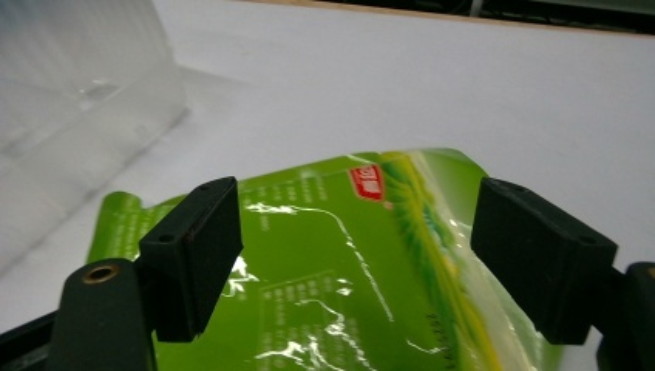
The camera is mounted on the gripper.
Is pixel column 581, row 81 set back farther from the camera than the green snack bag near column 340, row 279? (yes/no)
yes
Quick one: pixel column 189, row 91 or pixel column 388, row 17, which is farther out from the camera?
pixel column 388, row 17
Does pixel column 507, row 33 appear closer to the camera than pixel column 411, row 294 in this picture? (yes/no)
no
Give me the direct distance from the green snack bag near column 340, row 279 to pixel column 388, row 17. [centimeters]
32.6
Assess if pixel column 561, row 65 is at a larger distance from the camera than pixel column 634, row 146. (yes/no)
yes
